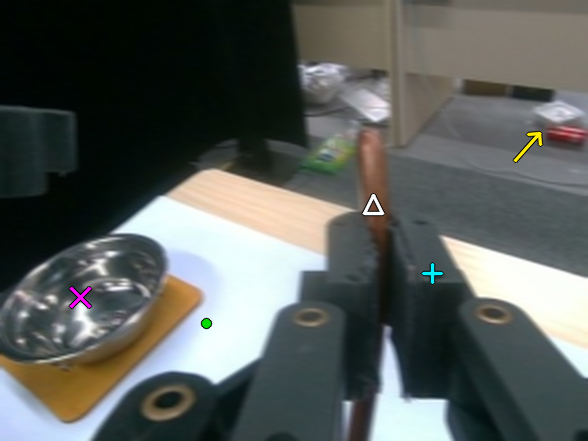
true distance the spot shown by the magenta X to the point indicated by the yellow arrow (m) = 1.885
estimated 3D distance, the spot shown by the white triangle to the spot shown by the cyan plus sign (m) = 0.022
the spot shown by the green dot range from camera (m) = 0.380
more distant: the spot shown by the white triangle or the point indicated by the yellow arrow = point indicated by the yellow arrow
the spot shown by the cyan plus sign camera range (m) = 0.067
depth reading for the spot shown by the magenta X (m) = 0.414
